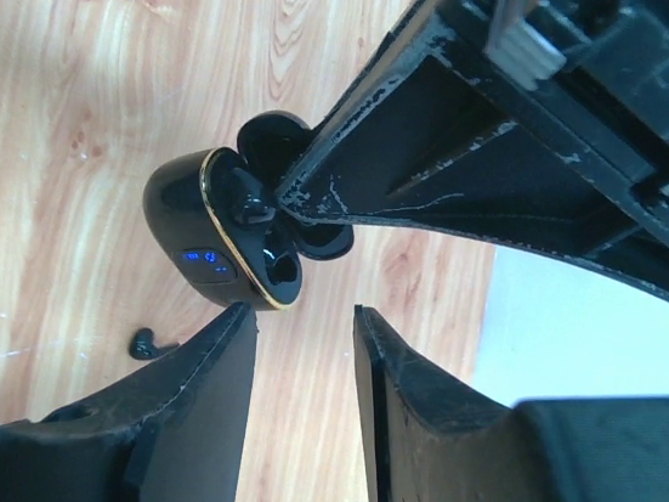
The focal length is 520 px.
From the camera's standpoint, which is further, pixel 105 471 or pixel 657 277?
pixel 657 277

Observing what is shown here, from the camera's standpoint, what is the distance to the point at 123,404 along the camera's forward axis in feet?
0.254

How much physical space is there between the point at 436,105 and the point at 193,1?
244mm

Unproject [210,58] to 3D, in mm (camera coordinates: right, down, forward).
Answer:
(-75, -116, 314)

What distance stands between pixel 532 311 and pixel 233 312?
463 mm

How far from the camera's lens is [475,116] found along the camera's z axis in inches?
4.32

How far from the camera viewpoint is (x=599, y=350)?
485 mm

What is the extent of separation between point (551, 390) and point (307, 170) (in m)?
0.458

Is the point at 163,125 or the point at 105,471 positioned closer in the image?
the point at 105,471

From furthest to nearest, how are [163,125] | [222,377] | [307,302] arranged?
[307,302], [163,125], [222,377]

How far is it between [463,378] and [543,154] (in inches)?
18.47

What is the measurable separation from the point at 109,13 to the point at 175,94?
5.2 centimetres

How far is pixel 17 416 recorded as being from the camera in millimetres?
255

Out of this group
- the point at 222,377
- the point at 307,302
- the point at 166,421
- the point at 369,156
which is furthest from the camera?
the point at 307,302

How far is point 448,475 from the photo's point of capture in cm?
4.8

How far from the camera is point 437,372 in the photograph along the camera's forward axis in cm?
9.2

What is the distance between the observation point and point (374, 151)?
0.128m

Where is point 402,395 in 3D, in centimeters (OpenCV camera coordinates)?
(1.0, 2.2, 7.9)

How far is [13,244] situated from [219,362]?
0.202 metres

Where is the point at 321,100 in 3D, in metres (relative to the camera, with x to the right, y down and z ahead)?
(-0.010, -0.109, 0.378)

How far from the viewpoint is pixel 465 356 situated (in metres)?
0.544

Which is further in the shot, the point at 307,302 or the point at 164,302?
the point at 307,302

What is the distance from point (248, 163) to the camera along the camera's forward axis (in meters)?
0.145
